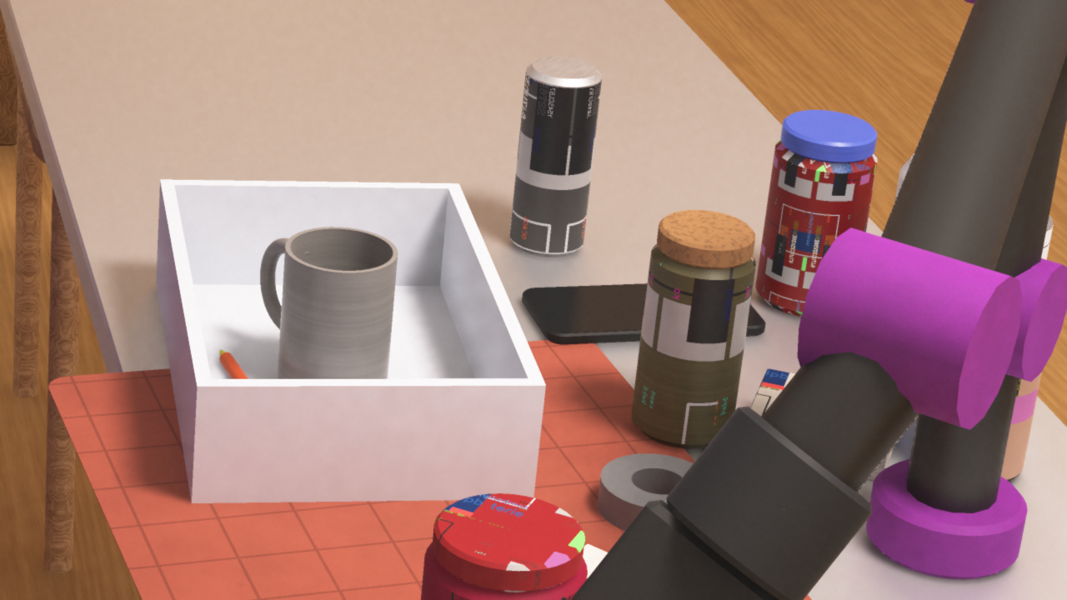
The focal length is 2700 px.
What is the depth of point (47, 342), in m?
3.143
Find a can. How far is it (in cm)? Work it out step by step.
Pixel: (555, 156)
Opposite edges: (545, 256), (565, 57)
Size in pixels = √((565 - 545)² + (256 - 57)²) = 200 px
Physical size ≈ 14.1 cm
Depth = focal length · physical size / size in pixels = 2700 · 14.1 / 200 = 190.3 cm
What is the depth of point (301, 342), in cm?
165.1
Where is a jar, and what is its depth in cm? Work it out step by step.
Pixel: (693, 327)
Opposite edges: (677, 446), (710, 211)
Size in pixels = √((710 - 677)² + (446 - 211)²) = 237 px
Physical size ≈ 14.5 cm
Depth = focal length · physical size / size in pixels = 2700 · 14.5 / 237 = 165.2 cm
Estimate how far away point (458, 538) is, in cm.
129.9
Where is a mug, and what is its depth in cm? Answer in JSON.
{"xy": [332, 302], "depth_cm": 163.3}
